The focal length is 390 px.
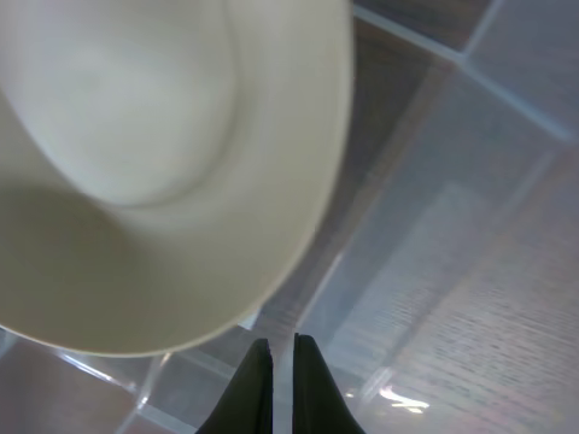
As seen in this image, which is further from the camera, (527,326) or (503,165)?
(527,326)

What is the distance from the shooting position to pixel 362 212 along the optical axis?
0.190m

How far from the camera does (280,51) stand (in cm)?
13.9

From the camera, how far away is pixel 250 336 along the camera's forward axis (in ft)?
0.767

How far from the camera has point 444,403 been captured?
0.227 meters

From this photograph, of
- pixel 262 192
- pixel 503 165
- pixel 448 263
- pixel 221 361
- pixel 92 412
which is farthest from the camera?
pixel 92 412

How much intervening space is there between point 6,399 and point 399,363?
0.317 meters

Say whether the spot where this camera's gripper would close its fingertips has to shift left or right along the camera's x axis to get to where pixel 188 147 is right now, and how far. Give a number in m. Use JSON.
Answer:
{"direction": "left", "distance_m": 0.039}

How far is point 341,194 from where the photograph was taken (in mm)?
188

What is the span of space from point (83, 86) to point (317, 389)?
161mm

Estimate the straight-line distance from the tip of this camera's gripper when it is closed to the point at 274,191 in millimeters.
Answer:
66

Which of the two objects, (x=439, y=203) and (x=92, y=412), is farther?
(x=92, y=412)

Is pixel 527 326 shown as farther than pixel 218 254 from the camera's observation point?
Yes

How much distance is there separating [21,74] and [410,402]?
262 mm

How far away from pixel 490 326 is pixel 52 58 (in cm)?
24.1

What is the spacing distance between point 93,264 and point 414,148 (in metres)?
0.152

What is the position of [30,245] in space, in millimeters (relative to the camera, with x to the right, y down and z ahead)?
(-116, 13, 169)

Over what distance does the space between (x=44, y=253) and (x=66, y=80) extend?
7.7 cm

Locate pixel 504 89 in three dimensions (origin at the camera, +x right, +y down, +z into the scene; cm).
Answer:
(8.6, -5.1, 15.9)

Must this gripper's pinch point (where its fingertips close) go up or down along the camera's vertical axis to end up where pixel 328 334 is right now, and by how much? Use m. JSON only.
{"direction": "down", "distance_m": 0.032}

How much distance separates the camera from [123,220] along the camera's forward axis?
0.182m

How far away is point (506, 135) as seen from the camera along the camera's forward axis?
0.543ft

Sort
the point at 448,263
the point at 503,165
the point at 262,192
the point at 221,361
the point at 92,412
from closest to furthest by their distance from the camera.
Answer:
1. the point at 262,192
2. the point at 503,165
3. the point at 448,263
4. the point at 221,361
5. the point at 92,412

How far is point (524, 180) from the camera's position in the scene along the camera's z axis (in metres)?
0.171

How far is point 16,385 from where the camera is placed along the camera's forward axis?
30.0 centimetres

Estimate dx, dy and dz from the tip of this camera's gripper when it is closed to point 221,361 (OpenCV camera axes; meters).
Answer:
(-0.039, 0.057, 0.151)

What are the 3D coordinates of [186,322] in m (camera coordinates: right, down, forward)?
(-0.040, 0.040, 0.148)
